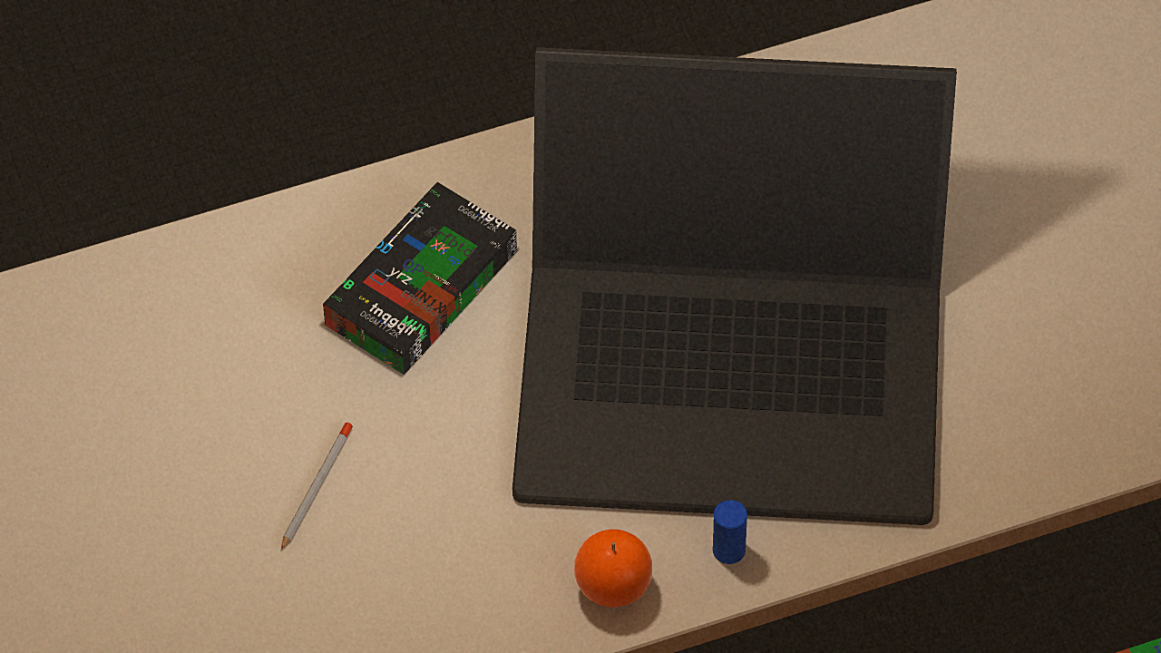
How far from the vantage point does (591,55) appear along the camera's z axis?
372.4 centimetres

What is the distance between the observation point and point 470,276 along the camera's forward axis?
3.815 meters

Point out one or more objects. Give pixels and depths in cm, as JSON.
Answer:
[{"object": "box", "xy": [420, 277], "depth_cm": 381.4}, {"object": "cylinder", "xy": [729, 531], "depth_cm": 364.8}]

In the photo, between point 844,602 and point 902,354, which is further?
point 844,602

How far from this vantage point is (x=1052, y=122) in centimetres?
394.5

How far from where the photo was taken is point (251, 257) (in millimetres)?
3870

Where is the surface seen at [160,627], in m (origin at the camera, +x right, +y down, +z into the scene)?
(-0.348, 0.249, 3.662)

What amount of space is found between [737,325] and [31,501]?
0.623 m

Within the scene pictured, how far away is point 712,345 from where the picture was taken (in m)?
3.799

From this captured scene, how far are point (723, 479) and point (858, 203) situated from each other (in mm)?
270

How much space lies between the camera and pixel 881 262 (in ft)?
12.531

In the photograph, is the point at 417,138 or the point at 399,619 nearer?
the point at 399,619

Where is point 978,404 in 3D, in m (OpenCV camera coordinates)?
(0.340, 0.067, 3.778)

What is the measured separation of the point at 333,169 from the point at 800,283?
1066mm

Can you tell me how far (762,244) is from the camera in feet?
12.524

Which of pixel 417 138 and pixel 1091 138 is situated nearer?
pixel 1091 138

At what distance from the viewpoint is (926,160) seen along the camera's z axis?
3759 mm

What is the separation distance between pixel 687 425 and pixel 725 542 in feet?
0.441
